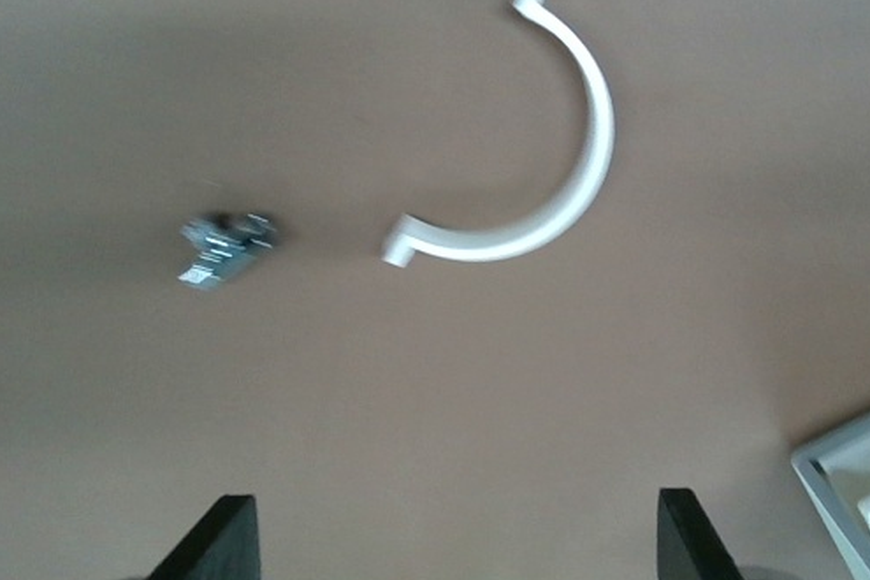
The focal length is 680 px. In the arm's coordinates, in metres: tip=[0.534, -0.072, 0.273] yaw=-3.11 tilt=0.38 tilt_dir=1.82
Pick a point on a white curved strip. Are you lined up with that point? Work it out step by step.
White curved strip: pixel (508, 241)
Going straight down, the gripper lands at: (445, 148)
Offset right in the image ≈ 0.036 m
Offset up in the image ≈ -0.059 m
Image right, in the arm's axes = (cos(yaw), sin(yaw)) = (cos(-3.11), sin(-3.11)) = (-1.000, -0.032)
Image up, in the arm's axes = (-sin(yaw), cos(yaw)) = (0.032, -1.000)
Move = offset right × image right + offset up × image up = 0.036 × (-1.000, -0.032) + (-0.059) × (0.032, -1.000) = (-0.038, 0.058) m
Goal = tip + move = (0.534, -0.072) + (-0.038, 0.058) = (0.496, -0.014) m
Length of the move = √((-0.038)² + 0.058²) = 0.069 m
Lined up (within 0.02 m)? 0.069 ≥ 0.02, so no
